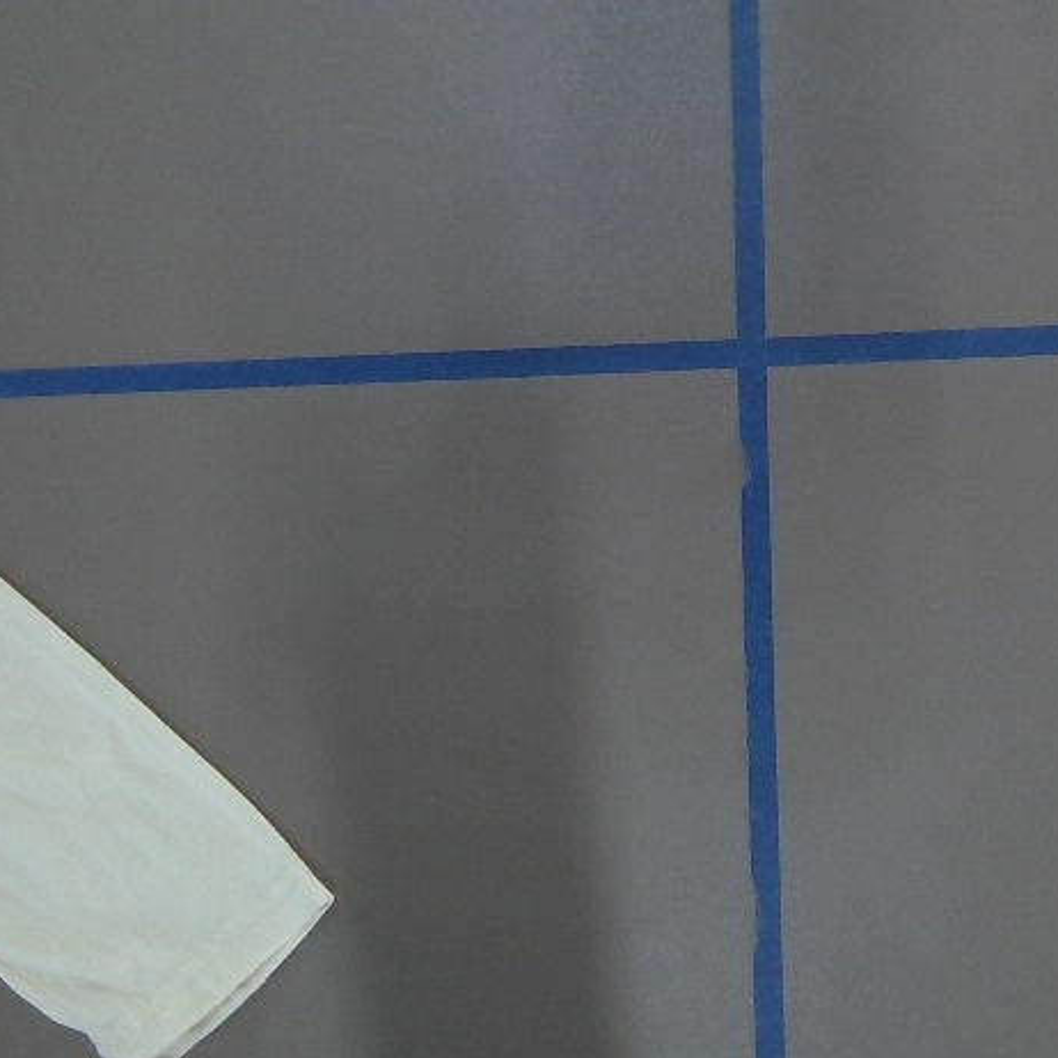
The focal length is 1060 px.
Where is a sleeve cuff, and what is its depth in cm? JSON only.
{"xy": [225, 965], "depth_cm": 37.1}
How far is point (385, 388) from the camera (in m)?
0.371
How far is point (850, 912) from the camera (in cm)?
35.8
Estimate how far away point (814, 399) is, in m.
0.361
